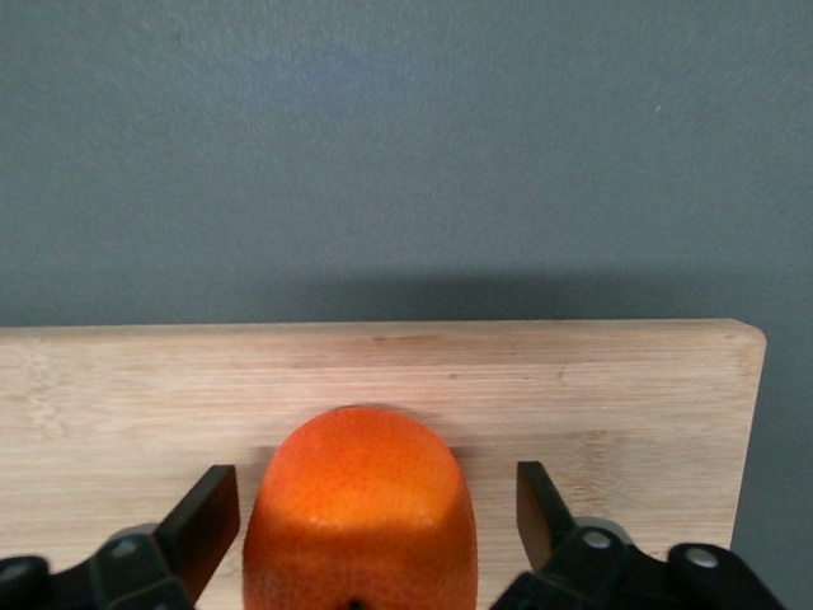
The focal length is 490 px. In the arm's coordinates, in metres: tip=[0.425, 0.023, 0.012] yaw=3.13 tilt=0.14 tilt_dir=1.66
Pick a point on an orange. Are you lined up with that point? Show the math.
Orange: at (362, 521)
Going straight down, the gripper lands at: (382, 463)
Offset right in the picture ≈ -0.002 m
Offset up in the picture ≈ 0.019 m (measured in the arm's xy plane; from this camera angle, the point appears below the landing spot)
Picture right, in the arm's axes = (cos(yaw), sin(yaw)) = (cos(3.13), sin(3.13)) = (-1.000, 0.012)
Picture up, in the arm's axes = (-sin(yaw), cos(yaw)) = (-0.012, -1.000)
Move = offset right × picture right + offset up × picture up = -0.002 × (-1.000, 0.012) + 0.019 × (-0.012, -1.000) = (0.002, -0.019) m
Target = tip + move = (0.425, 0.023) + (0.002, -0.019) = (0.427, 0.004) m
Length of the move = √(0.002² + (-0.019)²) = 0.019 m
Lined up (within 0.02 m)? 0.019 < 0.02, so yes
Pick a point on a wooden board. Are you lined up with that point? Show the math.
Wooden board: at (633, 409)
Going straight down, the gripper lands at: (382, 463)
Offset right in the picture ≈ 0.087 m
Offset up in the picture ≈ 0.026 m
Picture right, in the arm's axes = (cos(yaw), sin(yaw)) = (cos(3.13), sin(3.13)) = (-1.000, 0.012)
Picture up, in the arm's axes = (-sin(yaw), cos(yaw)) = (-0.012, -1.000)
Move = offset right × picture right + offset up × picture up = 0.087 × (-1.000, 0.012) + 0.026 × (-0.012, -1.000) = (-0.087, -0.025) m
Target = tip + move = (0.425, 0.023) + (-0.087, -0.025) = (0.338, -0.002) m
Length of the move = √((-0.087)² + (-0.025)²) = 0.091 m
Lined up (within 0.02 m)? 0.091 ≥ 0.02, so no
